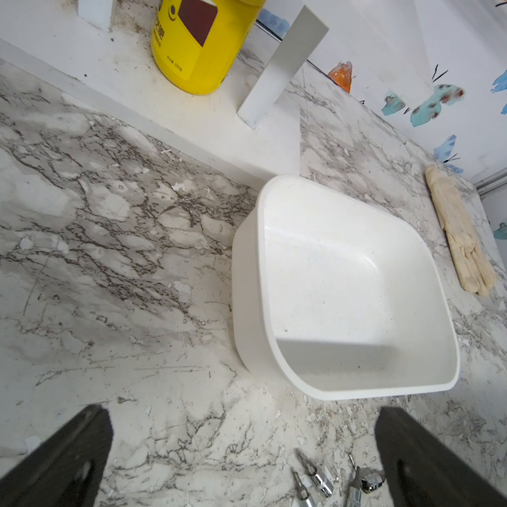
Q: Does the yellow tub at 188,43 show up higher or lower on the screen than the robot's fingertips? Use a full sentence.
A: The yellow tub at 188,43 is higher in the image.
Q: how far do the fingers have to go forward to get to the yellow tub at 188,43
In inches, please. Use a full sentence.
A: To be level with the yellow tub at 188,43, the gripper must still advance 8.5 in.
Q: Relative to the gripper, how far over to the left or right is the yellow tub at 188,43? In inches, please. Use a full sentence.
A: Laterally, the yellow tub at 188,43 lies away from the gripper tips by 1.7 in left.
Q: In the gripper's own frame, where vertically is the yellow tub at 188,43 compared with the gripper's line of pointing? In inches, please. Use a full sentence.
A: In the eye-in-hand camera, the up/down gap between the gripper's aim and the yellow tub at 188,43 is 5.1 in up.
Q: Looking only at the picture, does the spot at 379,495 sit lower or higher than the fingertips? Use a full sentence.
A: In the picture, the spot at 379,495 appears lower than the fingertips.
